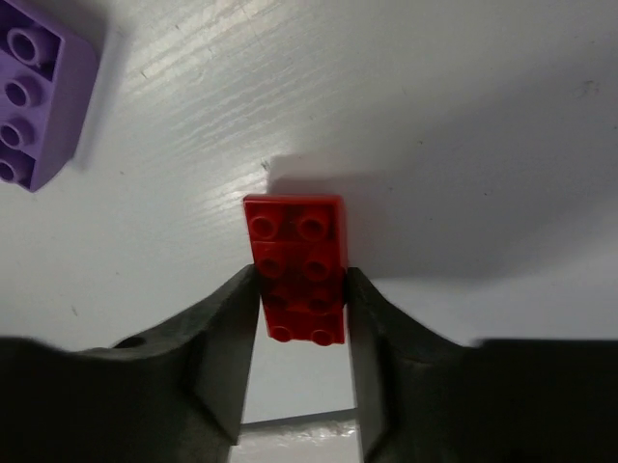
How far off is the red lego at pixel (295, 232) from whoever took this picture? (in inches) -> 5.0 in
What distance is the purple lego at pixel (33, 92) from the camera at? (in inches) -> 4.6 in
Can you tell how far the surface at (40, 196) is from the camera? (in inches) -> 6.5 in
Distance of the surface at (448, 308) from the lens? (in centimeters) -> 15.4 cm
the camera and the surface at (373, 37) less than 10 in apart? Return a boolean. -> true
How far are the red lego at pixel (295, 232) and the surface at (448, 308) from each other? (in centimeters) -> 7.3 cm
